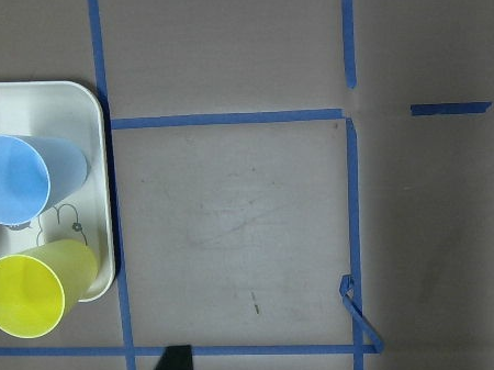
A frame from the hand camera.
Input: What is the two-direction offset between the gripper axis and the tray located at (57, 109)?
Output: left: 26.1 centimeters, then up: 7.8 centimeters
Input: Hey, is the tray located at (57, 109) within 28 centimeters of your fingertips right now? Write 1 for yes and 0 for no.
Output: 0
